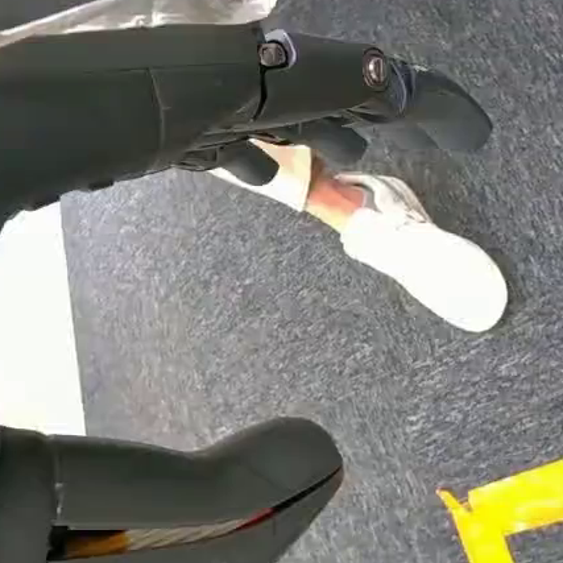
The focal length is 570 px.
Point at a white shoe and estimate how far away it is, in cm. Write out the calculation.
Location: (434, 261)
Edge pixels: (360, 208), (506, 306)
Apparent size = sqrt((506 - 360)**2 + (306 - 208)**2) = 176 px
True size ~ 20.9 cm
Depth = focal length * true size / apparent size = 570 * 20.9 / 176 = 67.7 cm
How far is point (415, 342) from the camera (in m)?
0.77
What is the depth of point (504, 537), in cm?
66.2
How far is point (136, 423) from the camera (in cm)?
131.2
